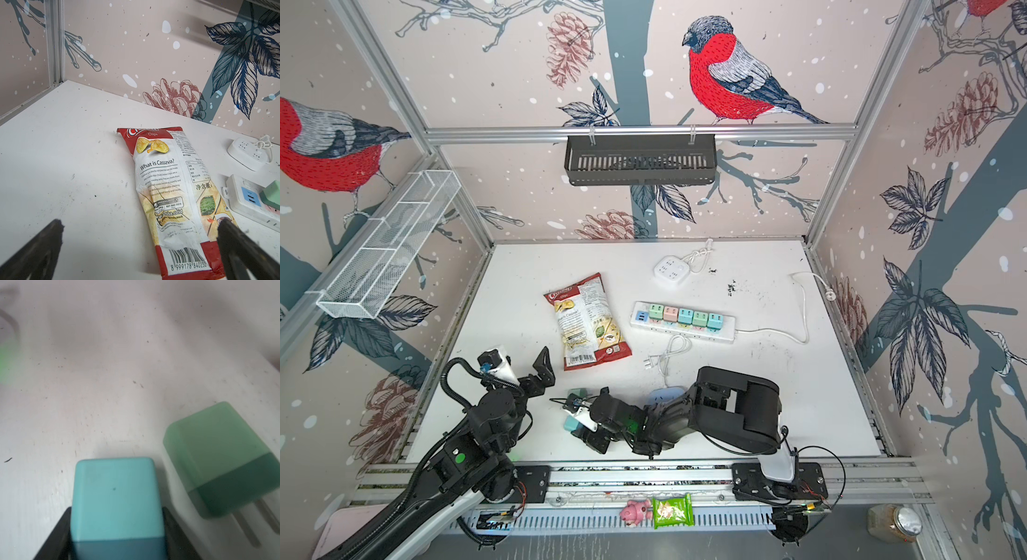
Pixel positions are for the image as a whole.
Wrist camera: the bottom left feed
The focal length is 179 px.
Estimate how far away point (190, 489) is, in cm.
9.1
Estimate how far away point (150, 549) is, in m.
0.071
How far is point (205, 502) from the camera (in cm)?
8.0
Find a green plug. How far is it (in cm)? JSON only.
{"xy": [222, 461], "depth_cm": 8.3}
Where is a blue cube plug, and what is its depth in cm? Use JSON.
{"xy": [115, 499], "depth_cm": 8.0}
